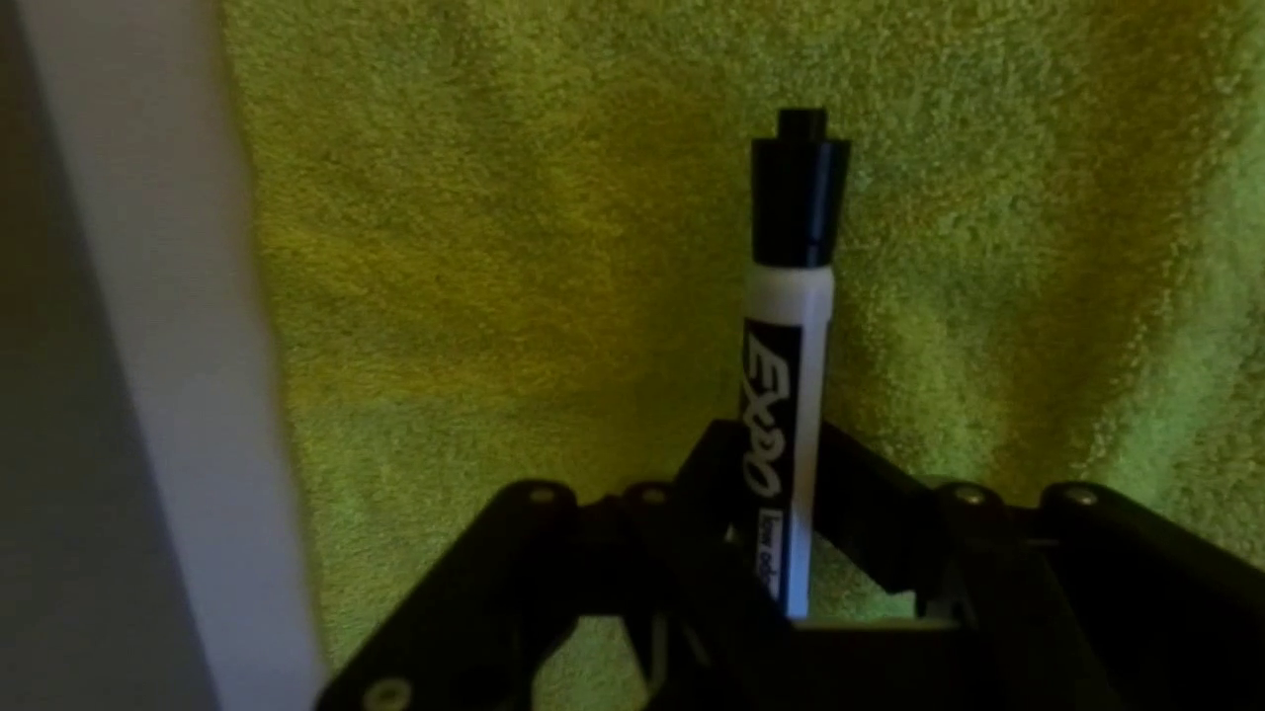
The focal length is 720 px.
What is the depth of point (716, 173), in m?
0.158
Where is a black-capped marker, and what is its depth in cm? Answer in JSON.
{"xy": [790, 305], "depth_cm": 13.1}
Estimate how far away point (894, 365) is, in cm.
16.0
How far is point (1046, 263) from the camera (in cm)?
14.6
